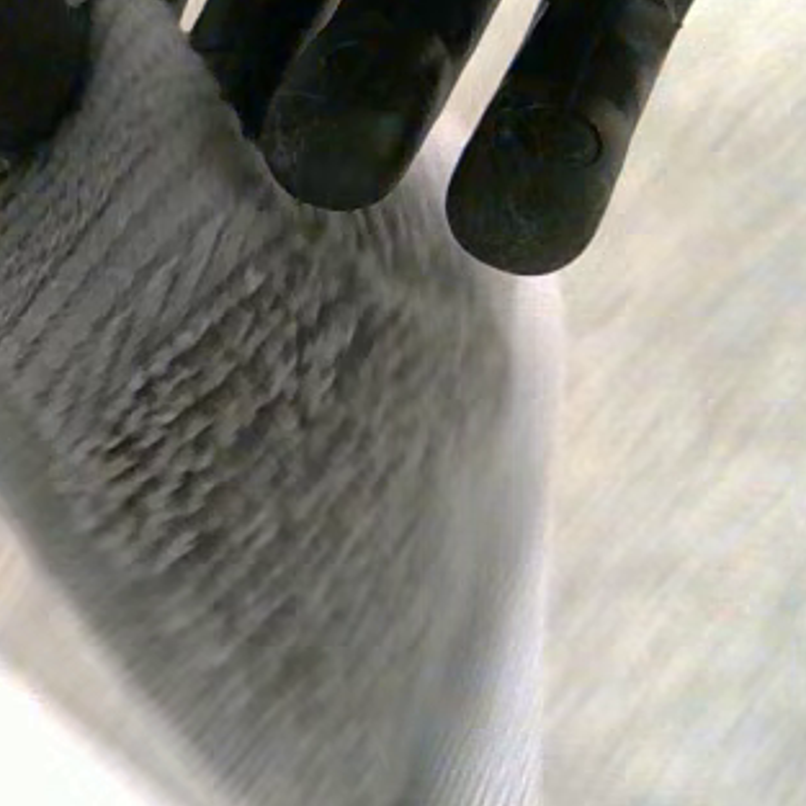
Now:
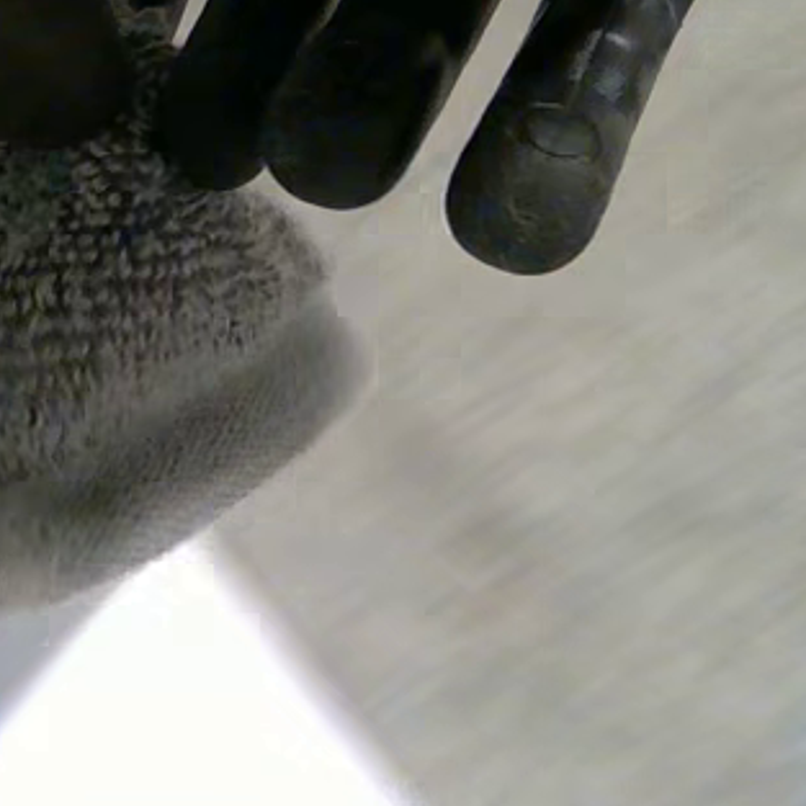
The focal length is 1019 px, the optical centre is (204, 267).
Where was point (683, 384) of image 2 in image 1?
[766, 591]
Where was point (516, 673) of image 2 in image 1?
out of view
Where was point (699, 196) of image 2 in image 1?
[700, 399]
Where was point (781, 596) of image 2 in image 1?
out of view
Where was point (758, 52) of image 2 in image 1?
[696, 253]
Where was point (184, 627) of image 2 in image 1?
out of view
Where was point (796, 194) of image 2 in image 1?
[789, 370]
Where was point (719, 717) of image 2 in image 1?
out of view
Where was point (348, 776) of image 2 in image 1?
out of view
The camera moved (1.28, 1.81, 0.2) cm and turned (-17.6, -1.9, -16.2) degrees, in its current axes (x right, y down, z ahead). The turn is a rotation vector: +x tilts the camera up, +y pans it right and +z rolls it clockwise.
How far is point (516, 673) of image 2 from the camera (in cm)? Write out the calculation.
In image 1: out of view, so can't triangulate
Depth by eye ≈ 60.7 cm
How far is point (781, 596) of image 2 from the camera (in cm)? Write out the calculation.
In image 1: out of view, so can't triangulate
Depth by eye ≈ 55.1 cm
